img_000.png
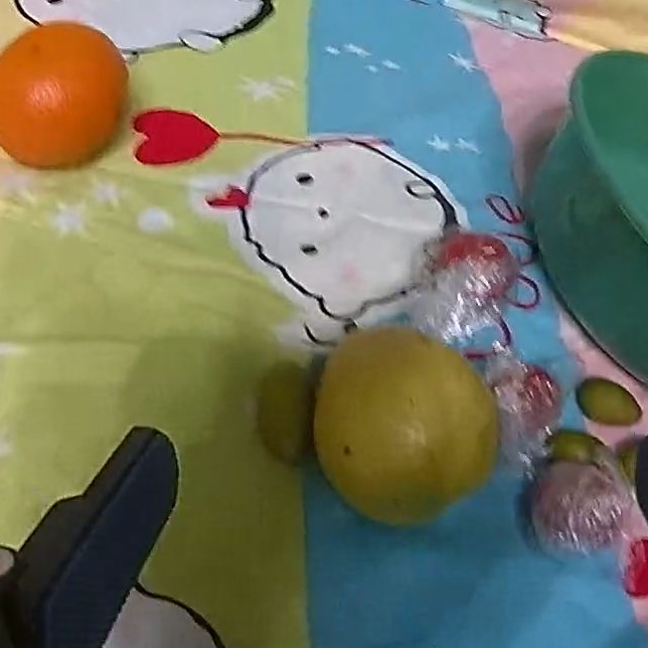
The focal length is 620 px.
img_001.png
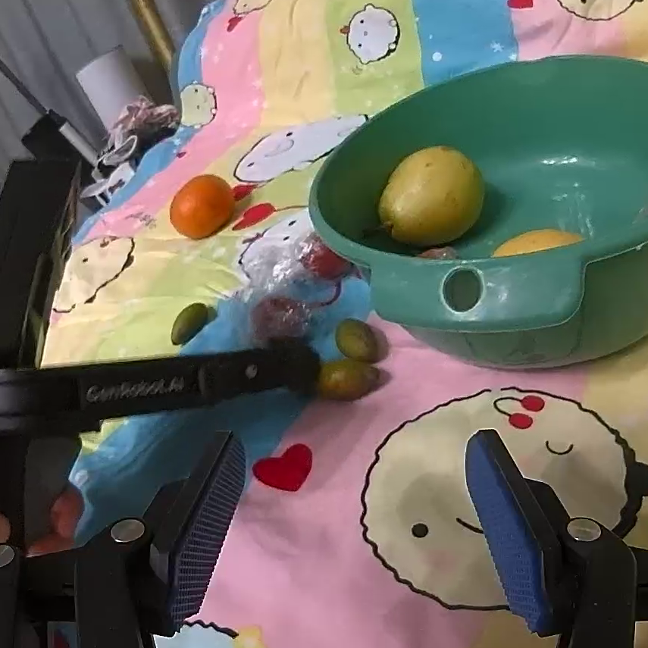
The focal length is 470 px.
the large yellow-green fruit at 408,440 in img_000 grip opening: 0.05 m
